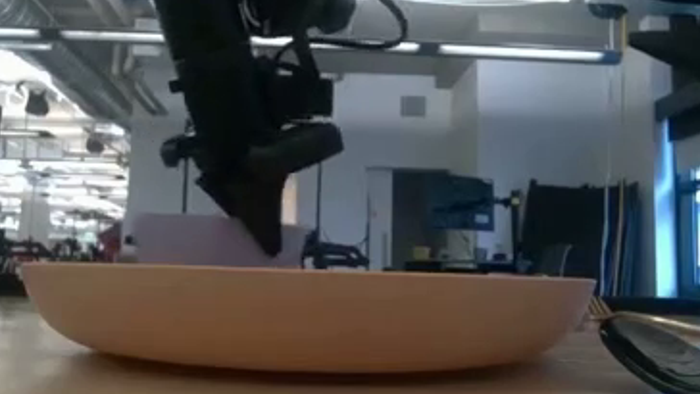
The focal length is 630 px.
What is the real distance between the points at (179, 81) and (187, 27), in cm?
4.0
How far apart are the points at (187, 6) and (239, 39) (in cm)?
4.0
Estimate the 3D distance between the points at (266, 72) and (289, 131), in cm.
7.9
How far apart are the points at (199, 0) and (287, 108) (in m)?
0.09
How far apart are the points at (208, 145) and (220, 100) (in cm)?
3.3
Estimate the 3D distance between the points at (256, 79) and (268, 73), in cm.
1.1
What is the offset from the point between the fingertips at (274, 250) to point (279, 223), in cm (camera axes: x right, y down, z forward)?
0.5, -2.1, -1.2
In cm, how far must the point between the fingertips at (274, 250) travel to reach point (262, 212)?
4.0
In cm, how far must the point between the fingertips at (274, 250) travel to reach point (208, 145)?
10.1
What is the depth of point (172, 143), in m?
0.50
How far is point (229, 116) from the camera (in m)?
0.43
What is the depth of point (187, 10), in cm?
40.8
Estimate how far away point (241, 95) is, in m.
0.43
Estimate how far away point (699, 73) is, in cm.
41.6
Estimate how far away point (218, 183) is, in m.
0.47
